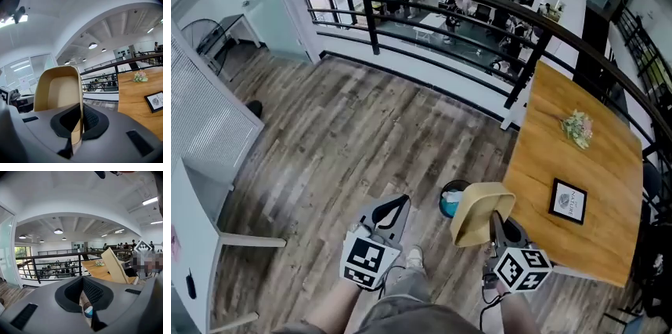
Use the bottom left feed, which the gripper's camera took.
[request] the depth at the point at 62,222?
[reply] 3.90 meters.
[request] Which one is closer up, the point at 109,230 or the container at pixel 115,266?
[reply] The container at pixel 115,266.
[request] Relative to the camera, is the point at 113,273 farther off than the point at 41,247?
[reply] No.
